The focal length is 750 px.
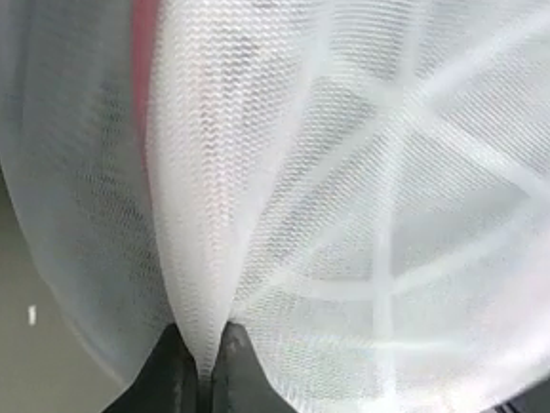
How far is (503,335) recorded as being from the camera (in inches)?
7.51

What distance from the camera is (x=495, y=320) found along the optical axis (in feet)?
0.621

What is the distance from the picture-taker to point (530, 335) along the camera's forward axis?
193 millimetres

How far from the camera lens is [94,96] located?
0.122 metres

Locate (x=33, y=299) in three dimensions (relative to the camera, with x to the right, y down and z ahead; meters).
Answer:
(-0.085, 0.033, 0.252)

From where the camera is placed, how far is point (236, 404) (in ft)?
0.319

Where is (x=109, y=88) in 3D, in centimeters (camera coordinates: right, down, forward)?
(-2.7, -1.9, 11.8)

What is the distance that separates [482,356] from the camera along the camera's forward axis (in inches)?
7.42

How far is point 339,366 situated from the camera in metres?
0.165

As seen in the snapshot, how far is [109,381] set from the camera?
303 mm

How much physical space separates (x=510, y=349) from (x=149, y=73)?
0.128 m

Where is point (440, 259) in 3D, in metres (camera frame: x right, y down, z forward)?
(0.039, 0.013, 0.180)

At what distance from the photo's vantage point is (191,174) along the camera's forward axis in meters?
0.108
